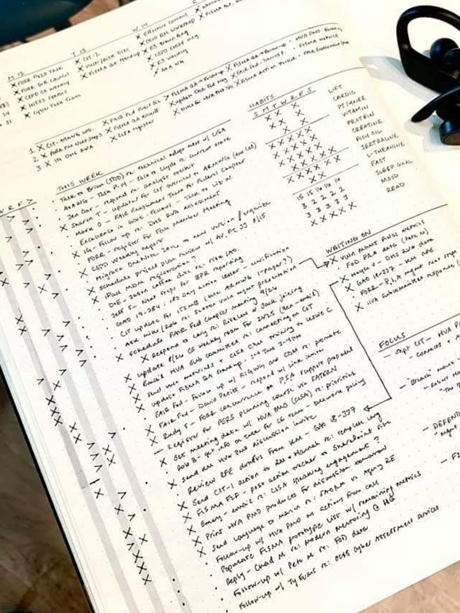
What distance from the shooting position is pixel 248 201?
40cm

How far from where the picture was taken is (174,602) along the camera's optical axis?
13.3 inches

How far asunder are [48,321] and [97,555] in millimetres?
132

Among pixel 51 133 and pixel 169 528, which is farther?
pixel 51 133

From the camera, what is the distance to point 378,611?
0.52 metres

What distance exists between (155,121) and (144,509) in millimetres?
239

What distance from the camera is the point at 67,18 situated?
56cm

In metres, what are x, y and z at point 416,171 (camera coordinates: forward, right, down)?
(0.40, 0.11, -0.08)

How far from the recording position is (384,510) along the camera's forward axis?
346mm

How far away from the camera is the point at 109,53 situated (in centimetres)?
43

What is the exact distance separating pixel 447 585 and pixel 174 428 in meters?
0.30

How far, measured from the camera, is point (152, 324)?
0.37m

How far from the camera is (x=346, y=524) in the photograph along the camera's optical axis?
1.13ft

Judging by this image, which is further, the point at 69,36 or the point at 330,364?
the point at 69,36

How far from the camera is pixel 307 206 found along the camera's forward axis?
1.29ft

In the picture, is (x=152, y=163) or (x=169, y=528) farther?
(x=152, y=163)

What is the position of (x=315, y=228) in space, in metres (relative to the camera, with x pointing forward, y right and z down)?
(0.39, 0.05, -0.05)

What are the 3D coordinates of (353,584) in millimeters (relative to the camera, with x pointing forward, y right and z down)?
(339, 63, 143)

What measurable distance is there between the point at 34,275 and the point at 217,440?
15 cm

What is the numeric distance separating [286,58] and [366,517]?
0.28 m

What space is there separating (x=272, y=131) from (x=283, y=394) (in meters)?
0.17
